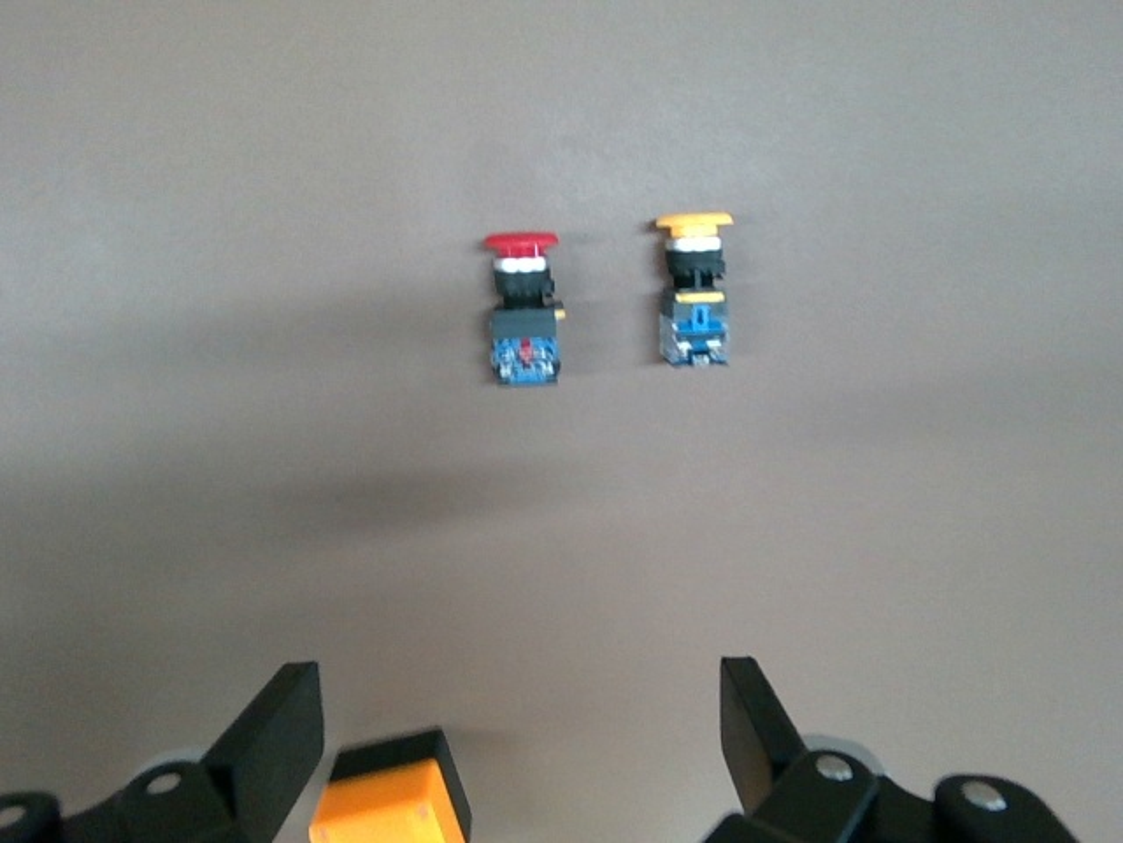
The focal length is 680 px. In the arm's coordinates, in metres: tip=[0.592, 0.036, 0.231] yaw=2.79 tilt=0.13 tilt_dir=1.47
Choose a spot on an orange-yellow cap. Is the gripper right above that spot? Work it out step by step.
Orange-yellow cap: pixel (697, 290)
Going straight down, the gripper lands at: (529, 432)
Error right in the picture ≈ 0.088 m
Error up in the picture ≈ 0.080 m
Picture right, in the arm's axes = (cos(yaw), sin(yaw)) = (cos(2.79), sin(2.79)) = (-0.939, 0.344)
Picture up, in the arm's axes = (-sin(yaw), cos(yaw)) = (-0.344, -0.939)
Move = error right · picture right + error up · picture up = 0.088 · (-0.939, 0.344) + 0.080 · (-0.344, -0.939) = (-0.110, -0.045) m
New position = tip + move = (0.592, 0.036) + (-0.110, -0.045) = (0.482, -0.009) m
Distance to move = √((-0.110)² + (-0.045)²) = 0.119 m
Lined up (within 0.02 m)? 0.119 ≥ 0.02, so no
